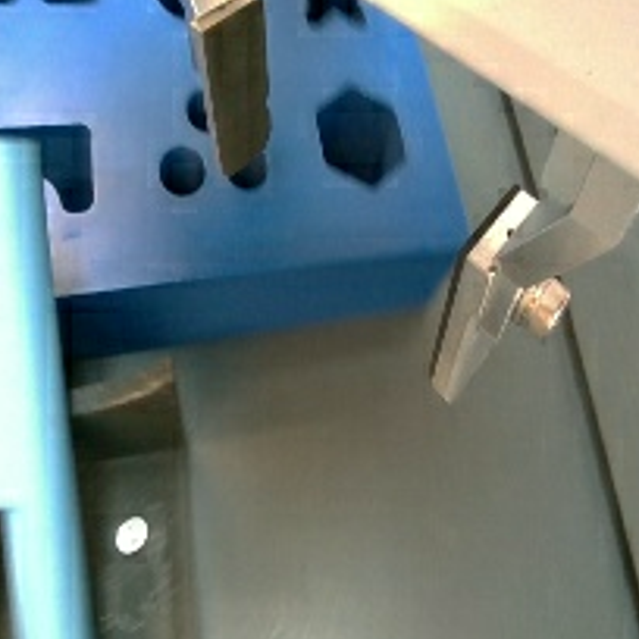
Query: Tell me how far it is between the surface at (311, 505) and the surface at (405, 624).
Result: approximately 5.6 cm
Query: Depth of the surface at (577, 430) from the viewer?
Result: approximately 25.8 cm
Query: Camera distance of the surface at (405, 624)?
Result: approximately 21.1 cm
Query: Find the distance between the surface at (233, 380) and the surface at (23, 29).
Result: approximately 14.3 cm
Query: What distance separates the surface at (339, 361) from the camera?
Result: approximately 24.2 cm
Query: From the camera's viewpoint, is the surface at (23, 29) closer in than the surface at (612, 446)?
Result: yes
